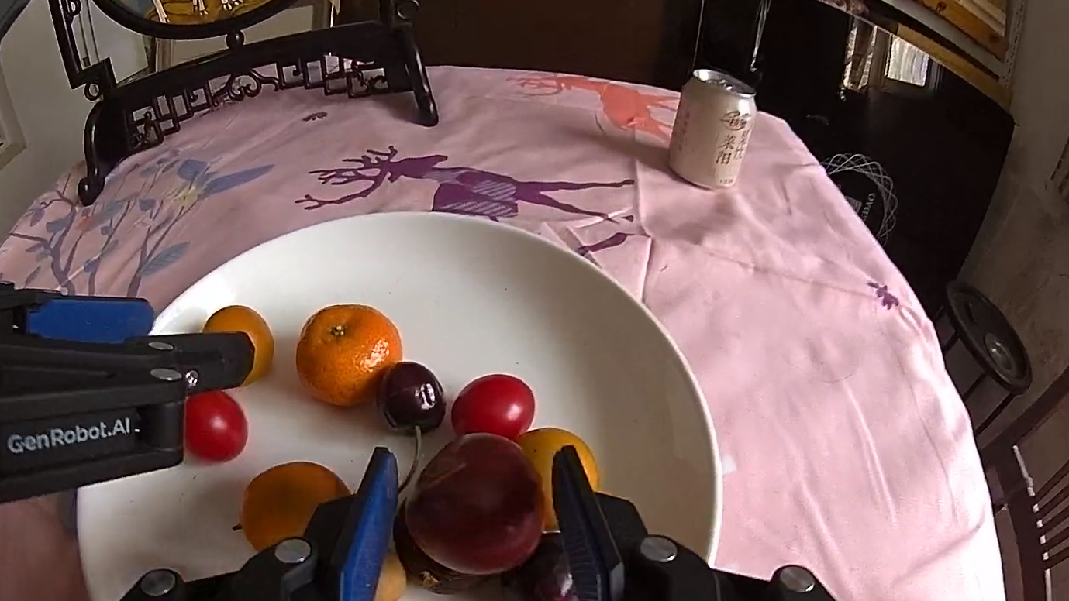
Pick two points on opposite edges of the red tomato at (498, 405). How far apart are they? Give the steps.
True span ~ 3.0 cm
Edges: (453, 403), (534, 408)
Span in the image = sqrt((534 - 453)**2 + (408 - 403)**2) = 81 px
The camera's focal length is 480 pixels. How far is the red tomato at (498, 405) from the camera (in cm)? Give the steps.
Depth = focal length * true span / span in the image = 480 * 3.0 / 81 = 17.8 cm
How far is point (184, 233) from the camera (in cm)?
29.7
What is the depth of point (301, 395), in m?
0.204
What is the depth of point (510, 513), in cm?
11.2
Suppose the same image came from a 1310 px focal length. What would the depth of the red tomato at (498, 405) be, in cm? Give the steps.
Depth = focal length * true span / span in the image = 1310 * 3.0 / 81 = 48.5 cm
